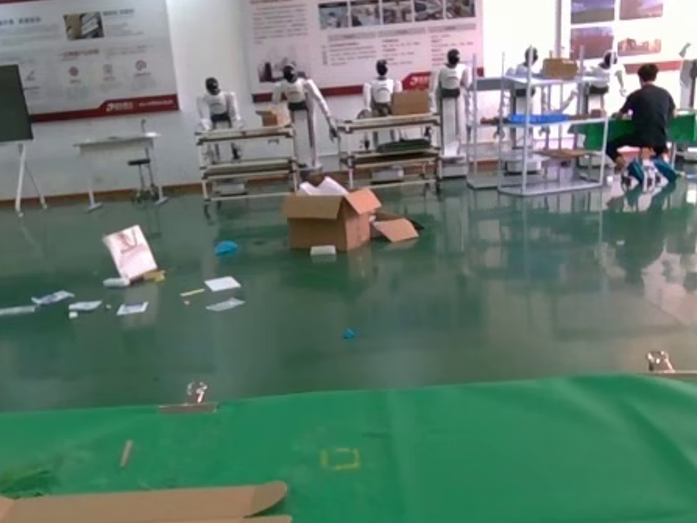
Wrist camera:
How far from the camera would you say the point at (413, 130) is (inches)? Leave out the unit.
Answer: 280.7
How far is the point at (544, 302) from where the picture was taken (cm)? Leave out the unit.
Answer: 339.2
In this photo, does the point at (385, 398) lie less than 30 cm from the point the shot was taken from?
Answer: No
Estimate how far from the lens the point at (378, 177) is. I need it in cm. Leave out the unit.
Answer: 704.1
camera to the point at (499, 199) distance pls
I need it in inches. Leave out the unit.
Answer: 245.2
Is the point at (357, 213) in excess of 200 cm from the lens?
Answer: Yes
